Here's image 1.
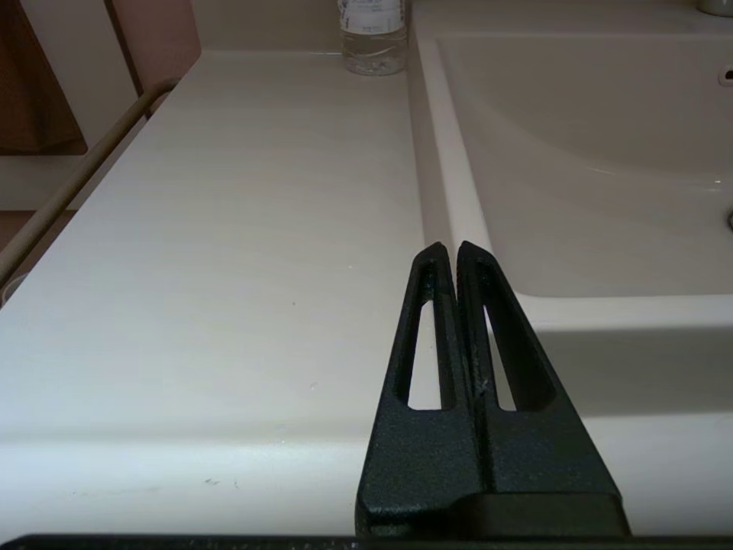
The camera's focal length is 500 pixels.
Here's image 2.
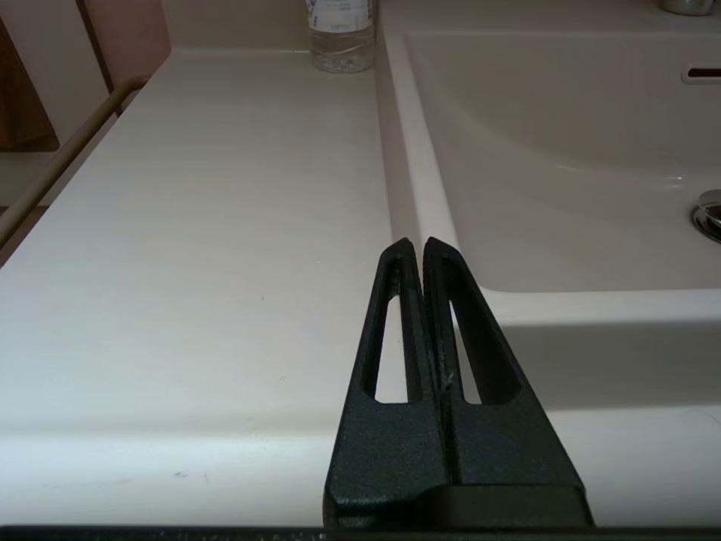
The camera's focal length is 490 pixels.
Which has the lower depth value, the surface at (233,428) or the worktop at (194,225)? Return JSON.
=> {"value": "surface at (233,428)"}
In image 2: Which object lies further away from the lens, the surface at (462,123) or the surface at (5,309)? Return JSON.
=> {"value": "surface at (462,123)"}
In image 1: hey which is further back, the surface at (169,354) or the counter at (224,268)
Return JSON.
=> {"value": "counter at (224,268)"}
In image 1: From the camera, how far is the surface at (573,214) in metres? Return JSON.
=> {"value_m": 0.398}
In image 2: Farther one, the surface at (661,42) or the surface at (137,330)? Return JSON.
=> {"value": "surface at (661,42)"}
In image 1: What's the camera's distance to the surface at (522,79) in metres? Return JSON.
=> {"value_m": 0.429}
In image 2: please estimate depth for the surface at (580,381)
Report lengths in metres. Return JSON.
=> {"value_m": 0.190}
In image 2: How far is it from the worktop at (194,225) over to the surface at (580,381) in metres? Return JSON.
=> {"value_m": 0.238}
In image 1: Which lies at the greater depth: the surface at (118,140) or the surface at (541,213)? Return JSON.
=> {"value": "surface at (118,140)"}
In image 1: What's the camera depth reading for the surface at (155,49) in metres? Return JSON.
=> {"value_m": 0.573}
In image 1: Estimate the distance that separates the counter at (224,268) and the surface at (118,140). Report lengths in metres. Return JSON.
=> {"value_m": 0.244}
